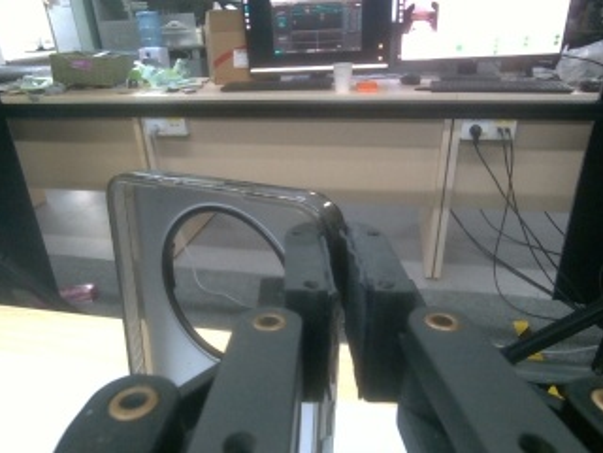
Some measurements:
Q: If I'm looking through this camera, how far away is the point at (132, 274)? Reply in plain English.
A: By my estimate, the point at (132, 274) is 17 centimeters from the camera.
Q: So how far away from us is the point at (74, 263) in this picture? Reply in plain English.
A: The estimated depth of the point at (74, 263) from the camera is 191 centimeters.
Q: Depth estimate for the point at (445, 329), please. Reply in plain English.
A: The image puts the point at (445, 329) at a depth of 7 centimeters.
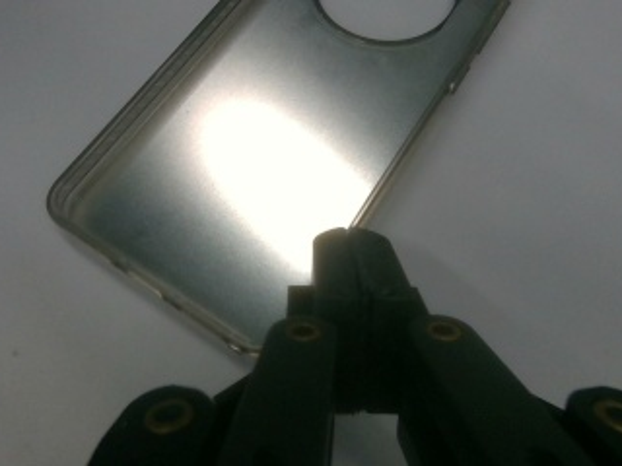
Q: If I'm looking through this camera, how far away is the point at (57, 294)? Reply in plain English.
A: By my estimate, the point at (57, 294) is 12 centimeters from the camera.
Q: So how far away from us is the point at (80, 408) in this picture? Reply in plain English.
A: The estimated depth of the point at (80, 408) from the camera is 11 centimeters.
Q: Depth estimate for the point at (586, 400), please. Reply in plain English.
A: The image puts the point at (586, 400) at a depth of 5 centimeters.
